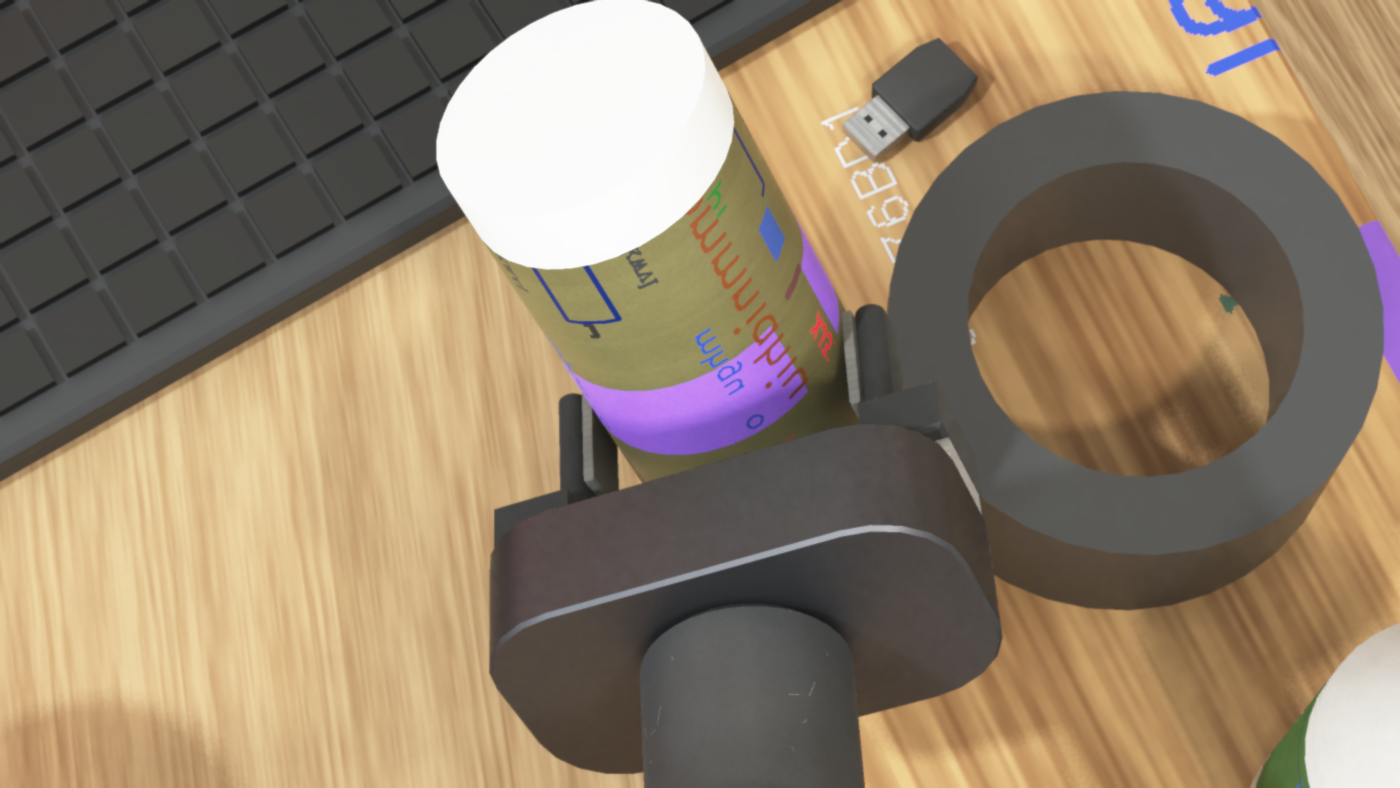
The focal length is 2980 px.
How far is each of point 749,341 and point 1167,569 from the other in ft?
0.455

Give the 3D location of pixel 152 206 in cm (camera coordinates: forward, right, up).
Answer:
(72.2, -13.3, 4.5)

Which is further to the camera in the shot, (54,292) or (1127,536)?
(54,292)

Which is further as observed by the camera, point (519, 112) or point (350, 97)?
point (350, 97)

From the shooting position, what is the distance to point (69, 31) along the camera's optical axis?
73.5 cm

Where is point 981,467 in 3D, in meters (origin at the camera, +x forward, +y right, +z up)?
(0.663, 0.063, -0.016)

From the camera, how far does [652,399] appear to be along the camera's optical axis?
58.7cm

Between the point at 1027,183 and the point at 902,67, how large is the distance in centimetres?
6.8

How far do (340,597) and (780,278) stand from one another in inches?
6.83

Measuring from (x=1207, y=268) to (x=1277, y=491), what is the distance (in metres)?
0.084

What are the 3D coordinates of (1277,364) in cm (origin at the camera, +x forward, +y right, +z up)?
(70.7, 13.7, 0.7)

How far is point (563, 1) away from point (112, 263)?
128mm

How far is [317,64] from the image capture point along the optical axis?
731 millimetres

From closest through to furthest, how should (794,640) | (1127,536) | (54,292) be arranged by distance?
(794,640), (1127,536), (54,292)

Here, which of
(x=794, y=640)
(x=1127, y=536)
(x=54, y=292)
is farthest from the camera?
(x=54, y=292)

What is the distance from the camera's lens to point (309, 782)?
2.265ft

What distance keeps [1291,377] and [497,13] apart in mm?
213

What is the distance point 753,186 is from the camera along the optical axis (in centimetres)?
57.1

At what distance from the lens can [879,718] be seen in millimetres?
694

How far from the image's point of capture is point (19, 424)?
705mm

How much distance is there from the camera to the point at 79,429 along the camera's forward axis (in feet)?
2.340

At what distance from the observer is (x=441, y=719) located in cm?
69.5

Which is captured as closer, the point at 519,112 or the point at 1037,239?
the point at 519,112
